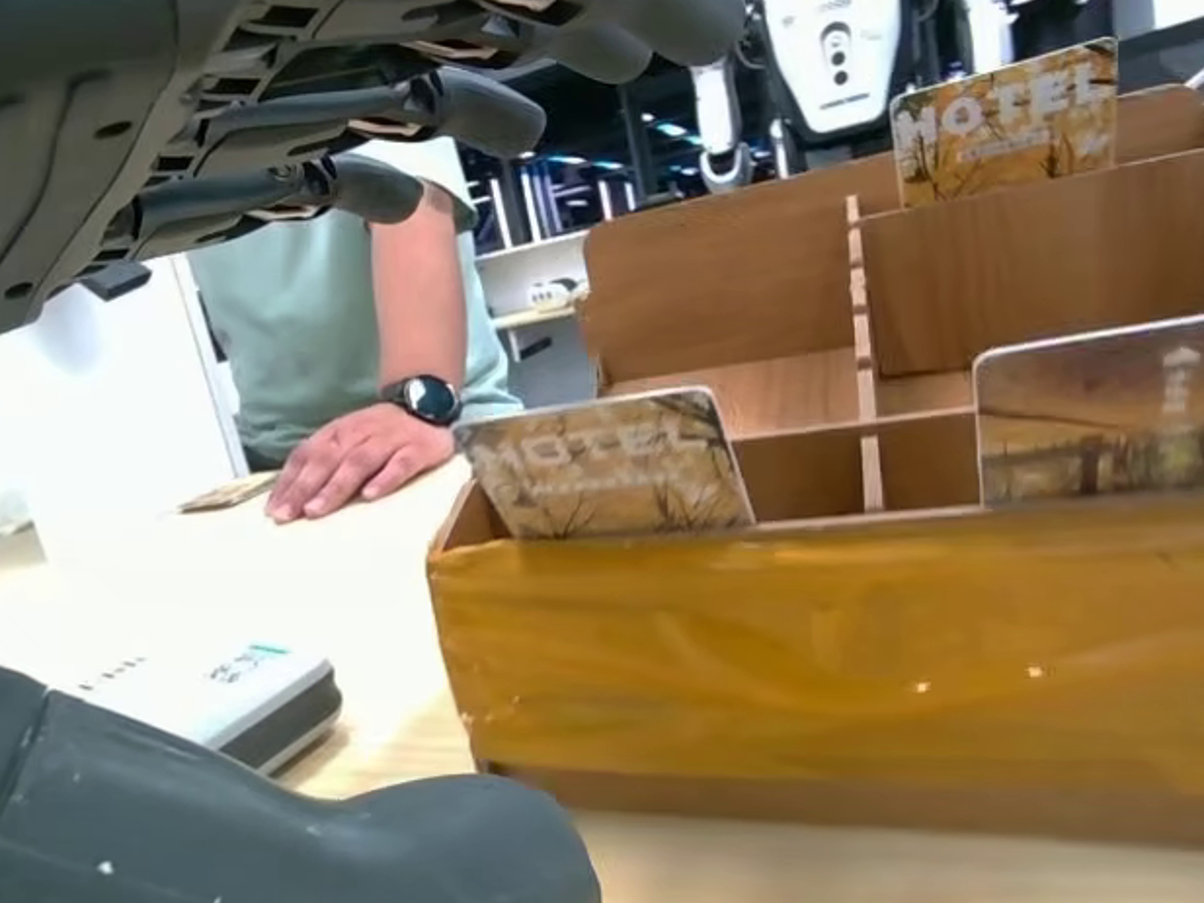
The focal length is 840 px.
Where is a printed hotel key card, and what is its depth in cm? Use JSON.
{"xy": [1011, 125], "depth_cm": 21.5}
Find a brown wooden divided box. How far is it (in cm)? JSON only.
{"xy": [914, 660], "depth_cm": 15.0}
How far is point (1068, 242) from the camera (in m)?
0.221
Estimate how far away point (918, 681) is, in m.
0.151
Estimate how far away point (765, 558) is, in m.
0.155
